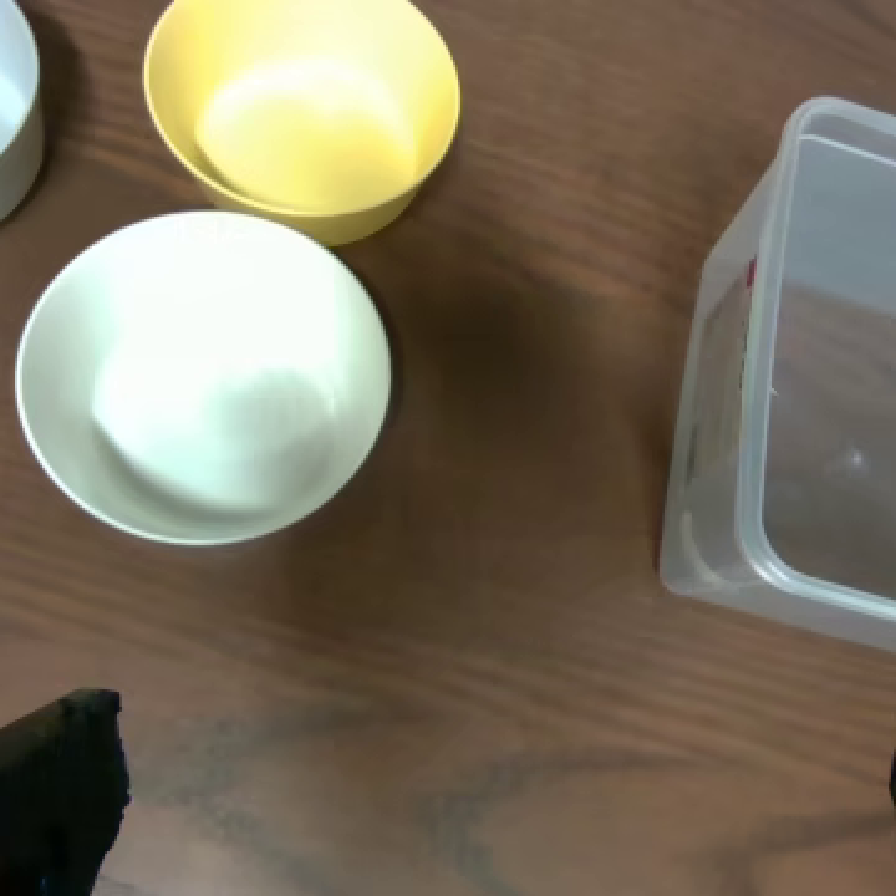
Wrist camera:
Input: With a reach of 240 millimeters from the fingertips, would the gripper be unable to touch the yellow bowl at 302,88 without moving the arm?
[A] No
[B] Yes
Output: [B]
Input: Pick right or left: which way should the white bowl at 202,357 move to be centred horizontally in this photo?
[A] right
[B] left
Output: [A]
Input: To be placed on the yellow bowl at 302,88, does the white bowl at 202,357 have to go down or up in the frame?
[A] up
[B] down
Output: [A]
